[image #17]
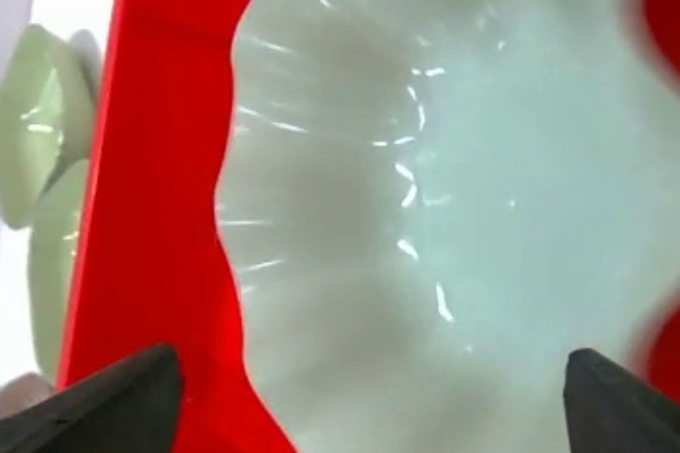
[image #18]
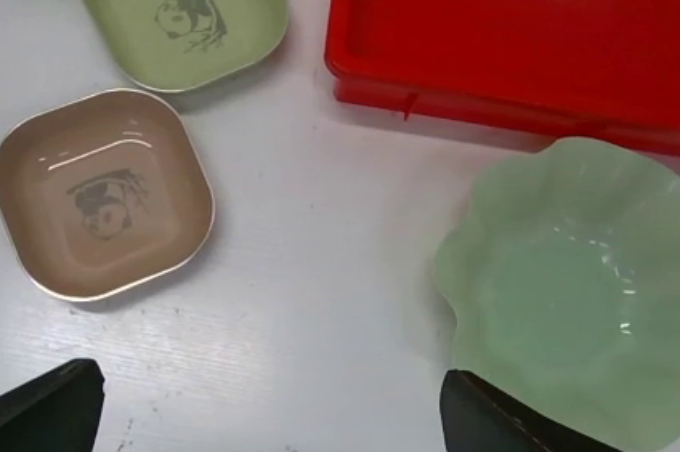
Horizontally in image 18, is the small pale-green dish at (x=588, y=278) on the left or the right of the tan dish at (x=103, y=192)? right
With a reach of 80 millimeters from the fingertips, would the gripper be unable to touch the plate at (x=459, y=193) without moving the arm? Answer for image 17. Yes
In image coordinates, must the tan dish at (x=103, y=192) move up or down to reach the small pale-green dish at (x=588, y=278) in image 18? down
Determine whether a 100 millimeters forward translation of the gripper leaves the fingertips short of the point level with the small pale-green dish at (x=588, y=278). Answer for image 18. Yes
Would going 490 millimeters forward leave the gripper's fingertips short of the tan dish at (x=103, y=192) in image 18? No
